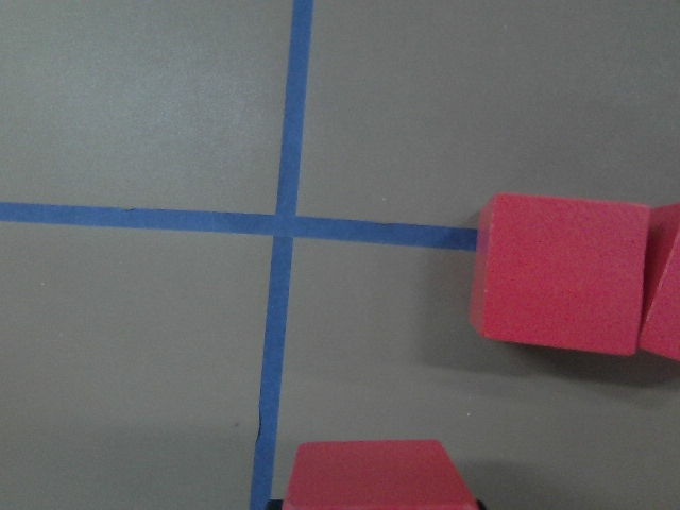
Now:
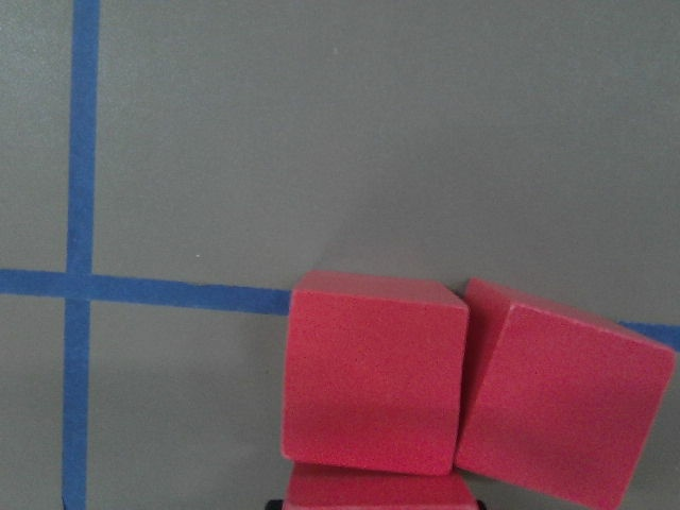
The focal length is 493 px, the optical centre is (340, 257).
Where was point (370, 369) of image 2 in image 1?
[561, 259]
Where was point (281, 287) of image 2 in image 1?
[455, 225]
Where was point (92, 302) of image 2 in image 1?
[295, 238]
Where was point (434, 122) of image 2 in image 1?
[590, 82]
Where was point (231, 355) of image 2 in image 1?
[409, 284]
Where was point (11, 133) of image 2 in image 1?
[239, 105]
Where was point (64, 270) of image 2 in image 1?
[274, 212]
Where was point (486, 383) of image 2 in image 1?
[665, 273]
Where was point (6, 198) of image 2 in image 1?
[232, 156]
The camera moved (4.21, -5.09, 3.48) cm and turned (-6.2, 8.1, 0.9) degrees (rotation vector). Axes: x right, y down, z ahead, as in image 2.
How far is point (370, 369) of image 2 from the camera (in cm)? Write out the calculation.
Same point in image 1: (561, 259)
Lens distortion: small
Corrected for the turn = (561, 259) rotated by (6.2, -8.1, -0.9) degrees = (482, 204)
Disparity in y = 204 - 369 = -165 px
Pixels from centre = 204 - 257 = -53 px
Depth = (focal length · move down - pixels from centre · move ahead) / disparity = (493 · (-5.09) - (-53) · 3.48) / (-165) = (-2509.37 - (-184.44)) / (-165) = -2324.93 / (-165) = 14.1 cm
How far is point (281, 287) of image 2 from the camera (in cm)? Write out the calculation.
Same point in image 1: (455, 225)
Lens distortion: small
Corrected for the turn = (455, 225) rotated by (6.2, -8.1, -0.9) degrees = (383, 171)
Disparity in y = 171 - 287 = -116 px
Pixels from centre = 171 - 257 = -86 px
Depth = (focal length · move down - pixels from centre · move ahead) / disparity = (493 · (-5.09) - (-86) · 3.48) / (-116) = (-2509.37 - (-299.28)) / (-116) = -2210.09 / (-116) = 19.1 cm
